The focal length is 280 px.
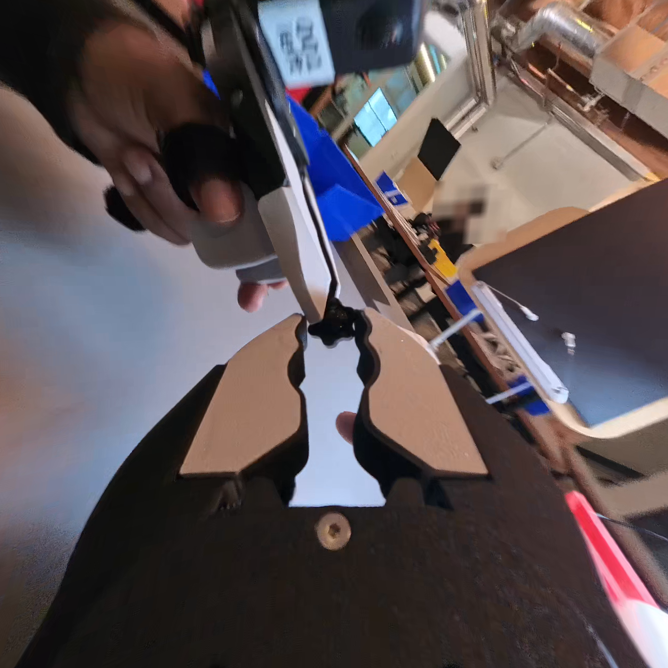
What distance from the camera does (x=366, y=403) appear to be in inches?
3.12

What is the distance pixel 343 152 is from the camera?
207.2 centimetres

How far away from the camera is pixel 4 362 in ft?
0.385

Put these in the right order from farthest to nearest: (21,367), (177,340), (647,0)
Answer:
(647,0)
(177,340)
(21,367)

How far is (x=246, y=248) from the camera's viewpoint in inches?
4.95

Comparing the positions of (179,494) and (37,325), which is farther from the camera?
(37,325)

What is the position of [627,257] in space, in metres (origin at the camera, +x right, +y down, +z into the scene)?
(0.457, -0.120, 0.437)

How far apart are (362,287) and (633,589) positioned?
542 mm

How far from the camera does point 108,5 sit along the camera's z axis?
0.417 ft

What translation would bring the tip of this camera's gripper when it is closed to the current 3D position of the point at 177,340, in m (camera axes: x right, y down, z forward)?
(-0.101, 0.013, 0.039)

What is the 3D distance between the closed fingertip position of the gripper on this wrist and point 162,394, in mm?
106

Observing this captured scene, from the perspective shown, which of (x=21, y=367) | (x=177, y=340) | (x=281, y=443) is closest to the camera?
(x=281, y=443)

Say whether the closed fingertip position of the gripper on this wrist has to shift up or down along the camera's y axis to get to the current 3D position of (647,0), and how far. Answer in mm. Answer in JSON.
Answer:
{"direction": "up", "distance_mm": 3192}

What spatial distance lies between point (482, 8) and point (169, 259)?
489.1 cm

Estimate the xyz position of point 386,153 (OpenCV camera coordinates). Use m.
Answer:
(0.917, -3.143, 4.873)

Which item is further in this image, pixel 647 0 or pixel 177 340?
pixel 647 0

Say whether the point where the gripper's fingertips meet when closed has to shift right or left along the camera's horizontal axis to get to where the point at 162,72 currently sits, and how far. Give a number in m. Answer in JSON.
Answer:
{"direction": "left", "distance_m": 0.073}

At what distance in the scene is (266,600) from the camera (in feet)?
0.137

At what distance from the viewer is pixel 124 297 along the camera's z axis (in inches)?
6.75

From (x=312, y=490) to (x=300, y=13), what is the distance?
0.271 metres

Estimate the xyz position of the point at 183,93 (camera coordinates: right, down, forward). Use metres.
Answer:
(-0.063, -0.101, 0.118)

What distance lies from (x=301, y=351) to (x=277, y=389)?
0.068ft

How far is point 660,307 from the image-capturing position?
404 mm

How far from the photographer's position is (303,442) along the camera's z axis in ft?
0.240

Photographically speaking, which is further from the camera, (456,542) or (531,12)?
(531,12)

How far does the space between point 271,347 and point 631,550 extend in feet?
6.061

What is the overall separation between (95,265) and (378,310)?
0.427 meters
